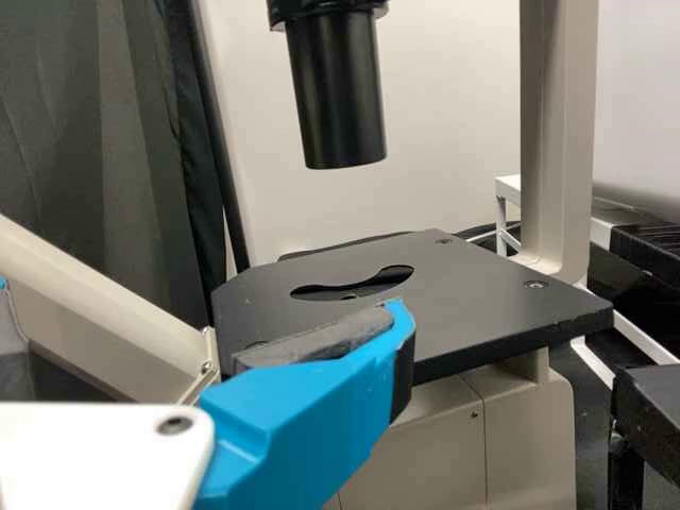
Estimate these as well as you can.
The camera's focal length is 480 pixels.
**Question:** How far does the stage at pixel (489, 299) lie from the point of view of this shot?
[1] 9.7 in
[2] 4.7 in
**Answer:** 1

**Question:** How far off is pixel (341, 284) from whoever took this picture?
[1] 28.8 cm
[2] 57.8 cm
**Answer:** 1

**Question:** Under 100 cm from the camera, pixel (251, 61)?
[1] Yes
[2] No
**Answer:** 1

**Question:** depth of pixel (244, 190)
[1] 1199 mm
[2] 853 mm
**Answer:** 2

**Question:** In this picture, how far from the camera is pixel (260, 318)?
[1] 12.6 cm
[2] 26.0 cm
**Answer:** 2

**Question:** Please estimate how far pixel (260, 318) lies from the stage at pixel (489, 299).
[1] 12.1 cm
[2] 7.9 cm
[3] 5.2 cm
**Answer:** 1

